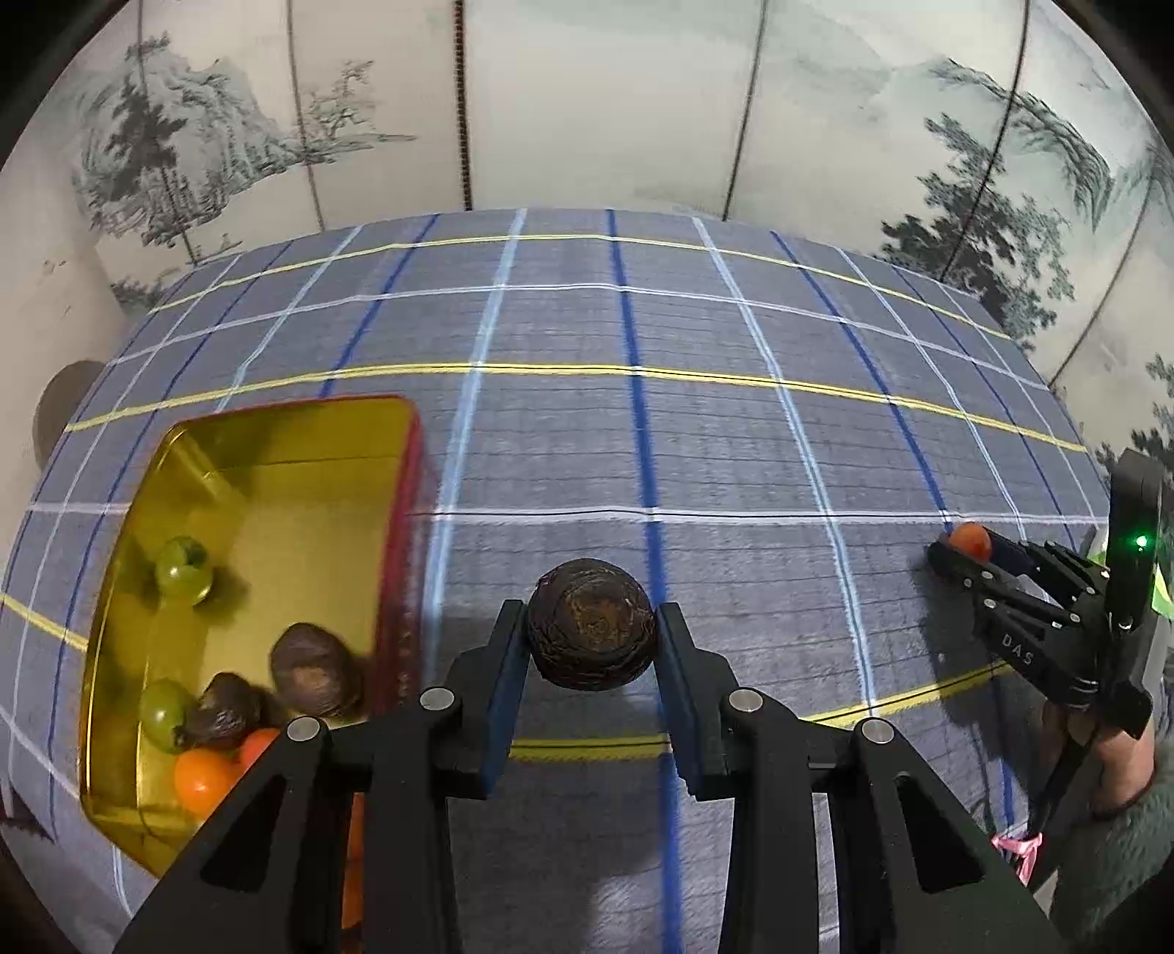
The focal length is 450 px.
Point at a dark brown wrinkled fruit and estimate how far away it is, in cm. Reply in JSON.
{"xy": [593, 624], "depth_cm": 10.3}
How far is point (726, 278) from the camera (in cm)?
37.3
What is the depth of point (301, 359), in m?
0.28
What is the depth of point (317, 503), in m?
0.21
